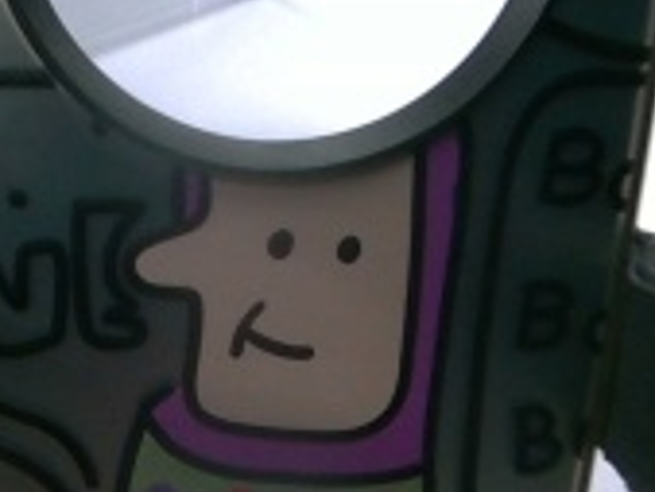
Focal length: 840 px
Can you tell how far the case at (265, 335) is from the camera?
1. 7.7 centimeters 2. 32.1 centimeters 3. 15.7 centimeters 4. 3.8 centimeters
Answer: 1
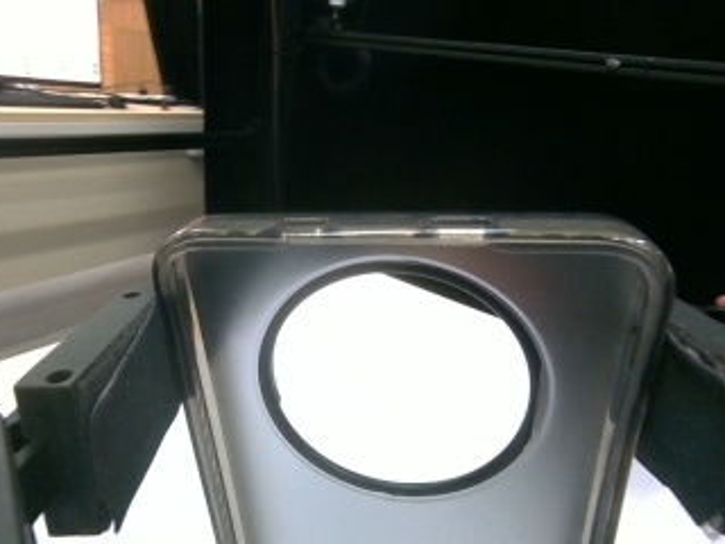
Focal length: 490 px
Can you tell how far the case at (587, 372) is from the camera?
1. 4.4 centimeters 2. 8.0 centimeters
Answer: 2
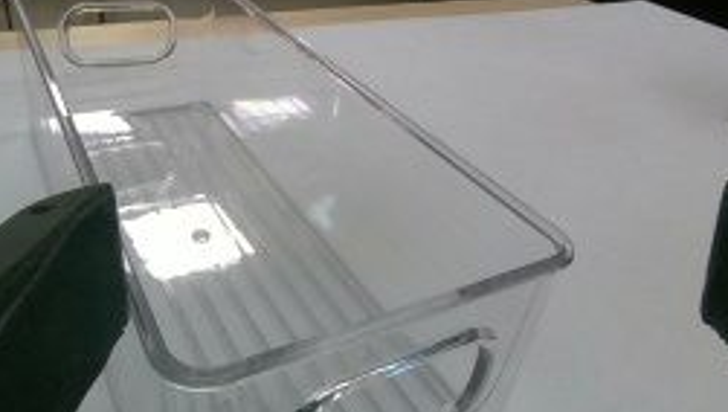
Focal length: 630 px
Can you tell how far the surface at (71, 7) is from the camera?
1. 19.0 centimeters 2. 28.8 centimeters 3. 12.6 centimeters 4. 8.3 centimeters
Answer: 2
